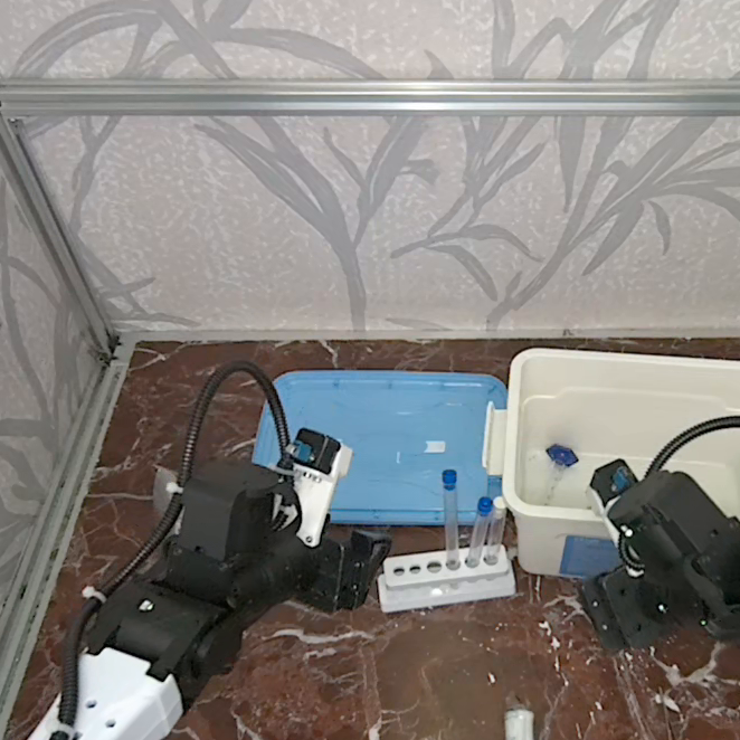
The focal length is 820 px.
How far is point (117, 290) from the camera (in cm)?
122.2
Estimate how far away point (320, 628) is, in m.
0.947
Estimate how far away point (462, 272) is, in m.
1.207
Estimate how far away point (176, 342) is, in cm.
125.5
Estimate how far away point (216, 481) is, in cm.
59.9
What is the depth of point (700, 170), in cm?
108.4
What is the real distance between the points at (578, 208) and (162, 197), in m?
0.562
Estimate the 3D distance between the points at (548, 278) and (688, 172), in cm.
24.8
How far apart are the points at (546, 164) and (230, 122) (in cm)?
40.2
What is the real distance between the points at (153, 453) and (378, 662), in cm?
43.8
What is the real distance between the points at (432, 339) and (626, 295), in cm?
30.2
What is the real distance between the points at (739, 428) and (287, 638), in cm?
56.6
